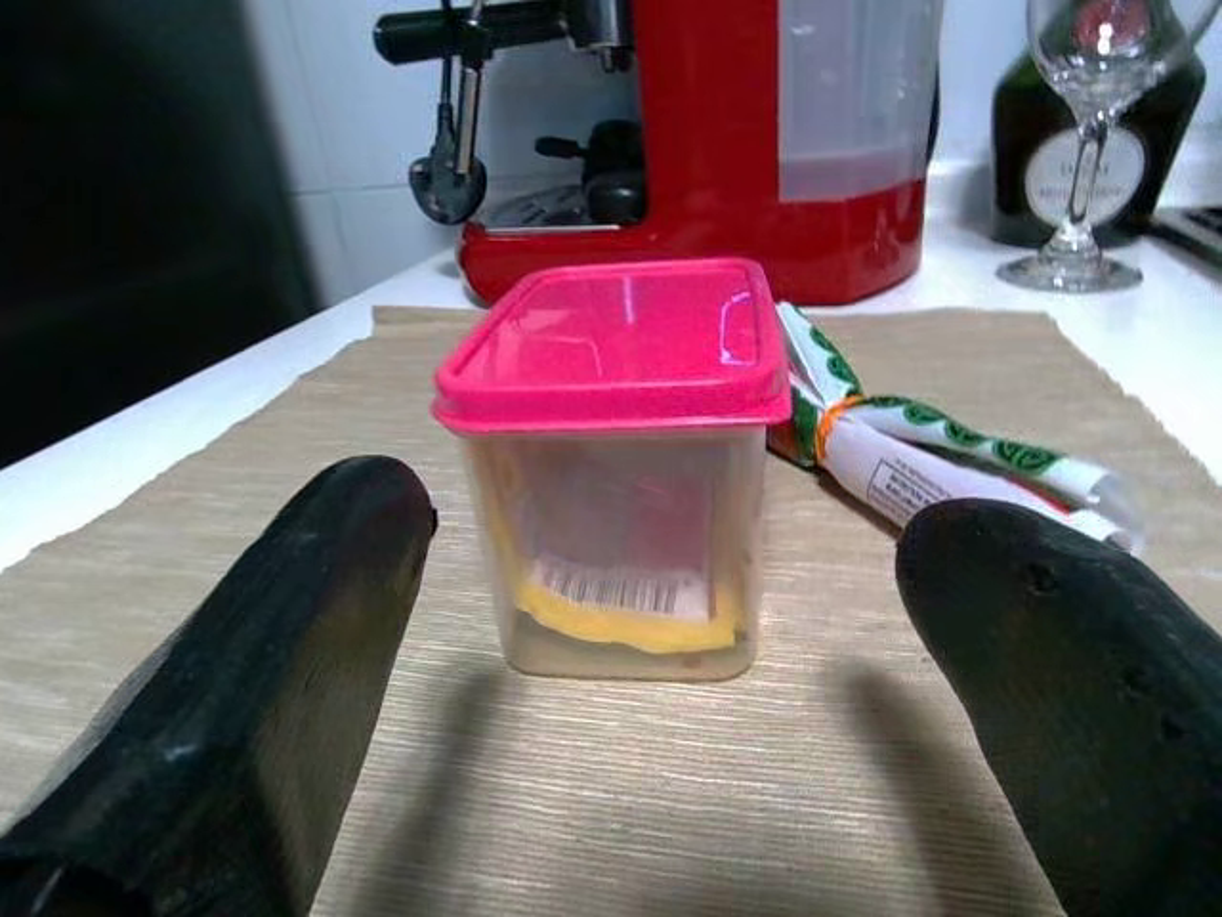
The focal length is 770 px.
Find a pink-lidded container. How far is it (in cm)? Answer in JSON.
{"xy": [613, 396], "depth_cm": 12.8}
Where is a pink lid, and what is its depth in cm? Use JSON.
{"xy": [680, 352], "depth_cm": 14.6}
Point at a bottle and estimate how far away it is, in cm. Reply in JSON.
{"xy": [1033, 123], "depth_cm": 42.0}
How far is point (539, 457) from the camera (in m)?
0.138
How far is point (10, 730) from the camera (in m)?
0.154
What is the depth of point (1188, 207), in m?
0.458
